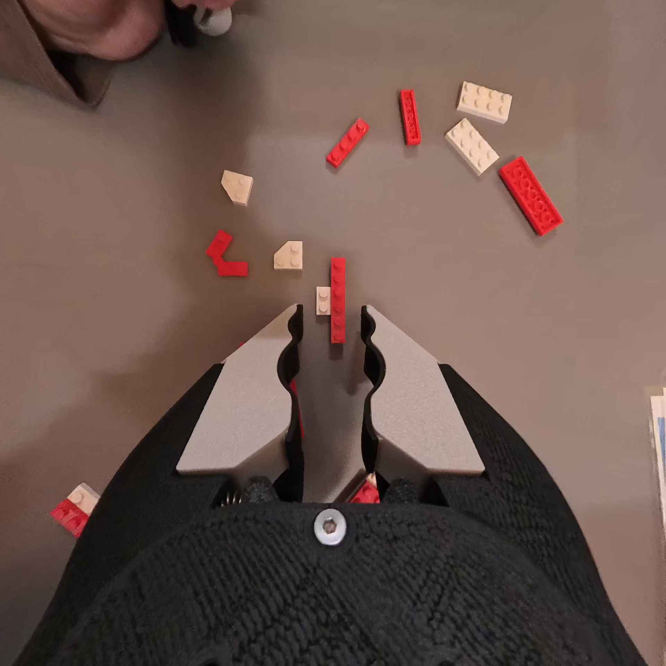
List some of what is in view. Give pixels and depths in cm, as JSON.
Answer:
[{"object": "small tan plate", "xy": [323, 301], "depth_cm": 16.0}, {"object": "wide red plate", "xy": [530, 195], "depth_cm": 17.2}, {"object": "grey table", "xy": [468, 324], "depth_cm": 16.8}]

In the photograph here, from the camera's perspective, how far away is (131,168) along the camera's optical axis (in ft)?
0.510

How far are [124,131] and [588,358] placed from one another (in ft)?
0.997

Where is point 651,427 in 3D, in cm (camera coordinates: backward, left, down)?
(-17.4, -19.8, 5.9)

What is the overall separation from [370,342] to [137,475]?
0.078 metres

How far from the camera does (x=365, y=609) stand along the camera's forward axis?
0.041m

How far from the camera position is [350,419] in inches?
6.28

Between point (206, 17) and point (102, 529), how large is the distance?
241 millimetres

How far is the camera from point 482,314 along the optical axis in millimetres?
169

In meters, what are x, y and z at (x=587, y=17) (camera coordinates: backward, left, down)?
(-0.185, -0.168, -0.209)

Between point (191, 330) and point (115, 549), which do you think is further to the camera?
point (191, 330)

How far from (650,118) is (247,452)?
0.310 m

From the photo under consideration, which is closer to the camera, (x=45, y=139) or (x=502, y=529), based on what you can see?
(x=502, y=529)

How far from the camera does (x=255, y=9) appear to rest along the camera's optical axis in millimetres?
166

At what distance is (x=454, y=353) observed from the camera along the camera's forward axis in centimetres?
16.7

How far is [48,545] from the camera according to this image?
0.142 metres

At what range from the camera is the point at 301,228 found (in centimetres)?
16.2

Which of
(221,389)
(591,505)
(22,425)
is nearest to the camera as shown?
(221,389)
